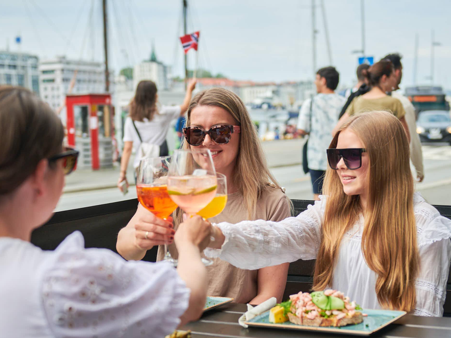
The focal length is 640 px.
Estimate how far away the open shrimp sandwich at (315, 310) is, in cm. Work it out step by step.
Edges: (270, 309), (361, 309)
True size ≈ 29.9 cm
Apparent size = 361 − 270 = 91 px
Distance = focal length × true size ÷ apparent size = 640 × 29.9 ÷ 91 = 210.3 cm
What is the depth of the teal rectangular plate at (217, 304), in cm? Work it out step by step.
Edges: (203, 309), (232, 299)
True size ≈ 12.2 cm
Apparent size = √((232 − 203)² + (309 − 299)²) = 31 px
Distance = focal length × true size ÷ apparent size = 640 × 12.2 ÷ 31 = 251.9 cm
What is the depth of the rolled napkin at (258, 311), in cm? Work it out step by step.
Edges: (239, 324), (274, 297)
True size ≈ 15.3 cm
Apparent size = √((274 − 239)² + (324 − 297)²) = 44 px
Distance = focal length × true size ÷ apparent size = 640 × 15.3 ÷ 44 = 222.5 cm
